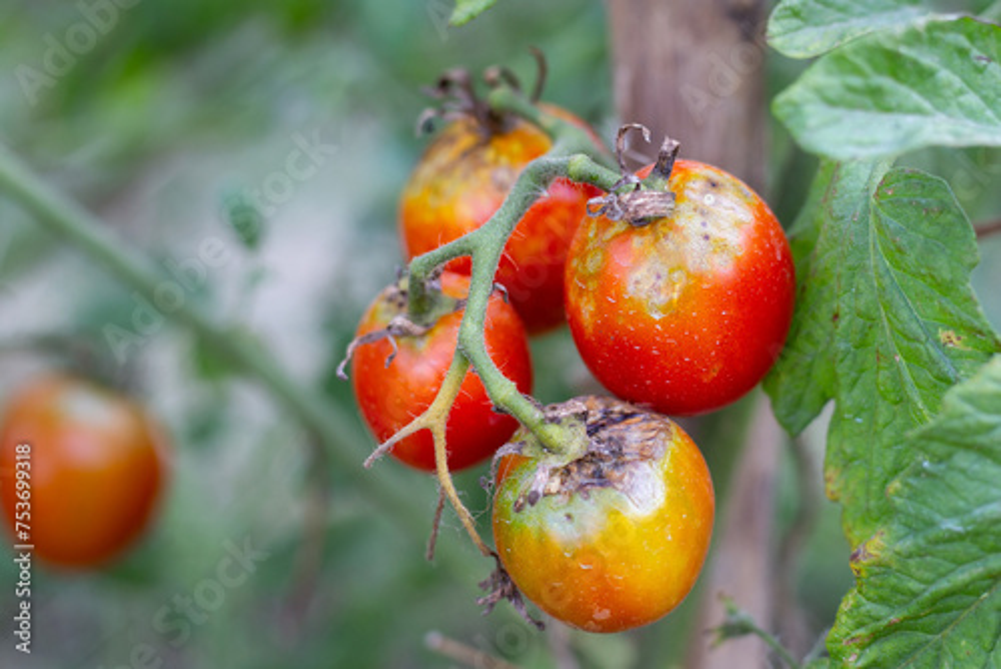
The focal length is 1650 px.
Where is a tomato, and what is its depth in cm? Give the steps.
Pixel: (683, 295)
Opposite edges: (611, 391), (757, 197)
Size in the image = √((757 − 611)² + (391 − 197)²) = 243 px
Real size ≈ 5.1 cm
Distance from the camera = focal length × real size / size in the image = 1650 × 5.1 / 243 = 34.6 cm
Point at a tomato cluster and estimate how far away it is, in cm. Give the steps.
Pixel: (625, 331)
Opposite edges: (561, 111), (609, 631)
Size in the image = √((609 − 561)² + (631 − 111)²) = 522 px
Real size ≈ 11.0 cm
Distance from the camera = focal length × real size / size in the image = 1650 × 11.0 / 522 = 34.8 cm
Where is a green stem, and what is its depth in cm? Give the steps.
Pixel: (483, 287)
Opposite edges: (495, 403), (531, 163)
Size in the image = √((531 − 495)² + (403 − 163)²) = 243 px
Real size ≈ 5.1 cm
Distance from the camera = focal length × real size / size in the image = 1650 × 5.1 / 243 = 34.6 cm
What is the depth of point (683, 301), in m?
0.345
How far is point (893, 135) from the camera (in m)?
0.295
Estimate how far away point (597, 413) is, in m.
0.356
